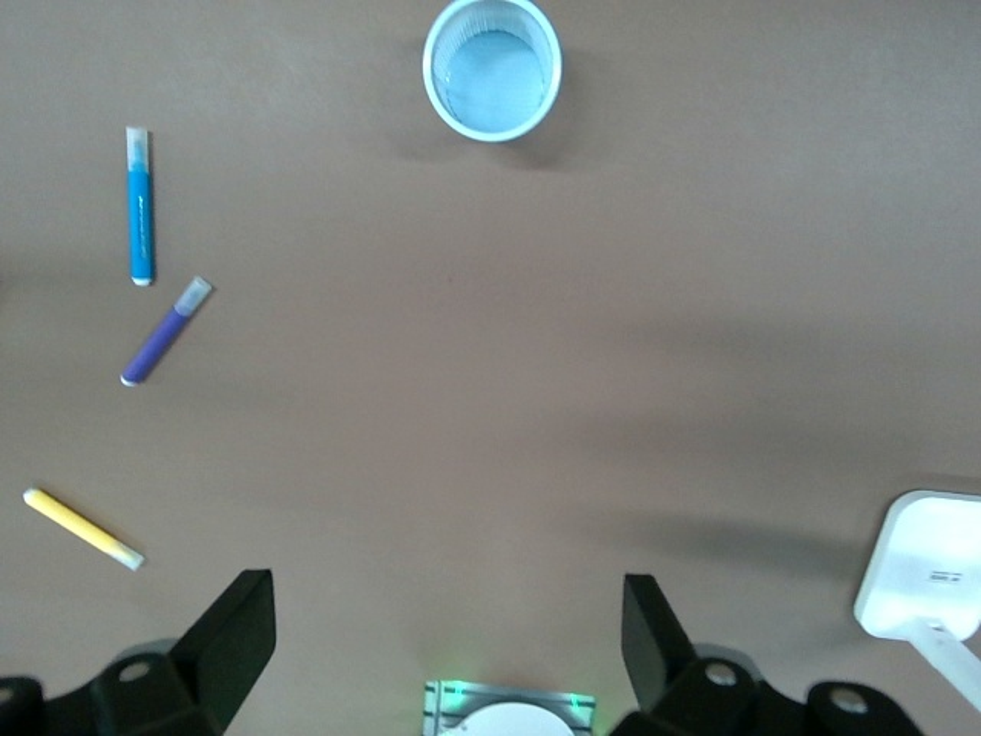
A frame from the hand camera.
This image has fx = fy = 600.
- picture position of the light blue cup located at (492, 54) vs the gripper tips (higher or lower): higher
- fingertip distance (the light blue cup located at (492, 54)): 43.1 centimetres
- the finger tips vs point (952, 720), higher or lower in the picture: higher
